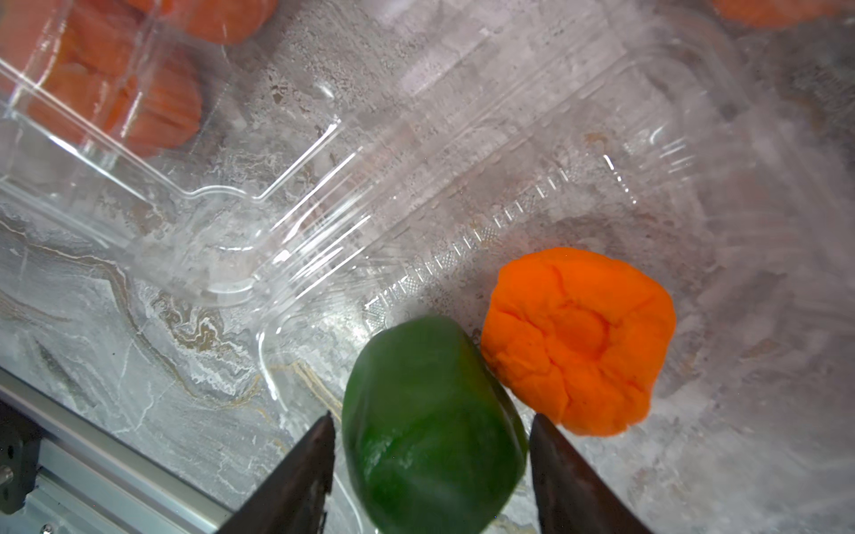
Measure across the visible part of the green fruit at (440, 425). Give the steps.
Real size ≈ 5.6 cm
Edge pixels: (351, 478), (503, 389)
Size in pixels = √((503 - 351)² + (478 - 389)²) = 176 px
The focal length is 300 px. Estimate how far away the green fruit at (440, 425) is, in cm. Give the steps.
Distance from the camera = focal length · real size / size in pixels = 300 · 5.6 / 176 = 9.5 cm
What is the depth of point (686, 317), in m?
0.132
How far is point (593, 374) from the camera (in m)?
0.094
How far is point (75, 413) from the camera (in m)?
0.218
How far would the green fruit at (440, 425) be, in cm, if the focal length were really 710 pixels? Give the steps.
Distance from the camera = focal length · real size / size in pixels = 710 · 5.6 / 176 = 22.6 cm
